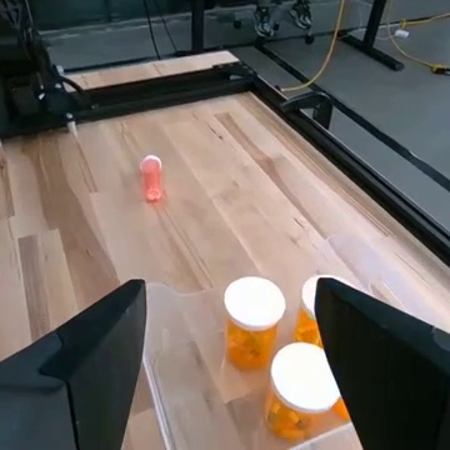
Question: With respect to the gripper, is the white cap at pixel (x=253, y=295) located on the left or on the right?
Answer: right

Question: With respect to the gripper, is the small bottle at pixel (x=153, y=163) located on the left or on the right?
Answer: left

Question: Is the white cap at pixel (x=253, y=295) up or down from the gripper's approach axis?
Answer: down

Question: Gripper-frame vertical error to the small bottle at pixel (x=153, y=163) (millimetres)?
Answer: 50 down

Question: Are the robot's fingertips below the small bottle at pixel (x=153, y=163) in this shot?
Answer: yes

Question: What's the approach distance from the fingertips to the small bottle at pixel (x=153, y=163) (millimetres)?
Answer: 398

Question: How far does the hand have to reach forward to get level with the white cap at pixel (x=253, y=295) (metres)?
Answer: 0.169

